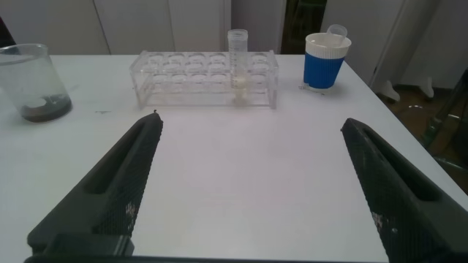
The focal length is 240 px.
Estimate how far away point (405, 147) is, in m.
0.33
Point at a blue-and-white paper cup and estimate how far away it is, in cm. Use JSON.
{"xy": [324, 55], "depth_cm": 40.6}
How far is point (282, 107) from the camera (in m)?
0.41
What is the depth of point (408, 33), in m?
1.47
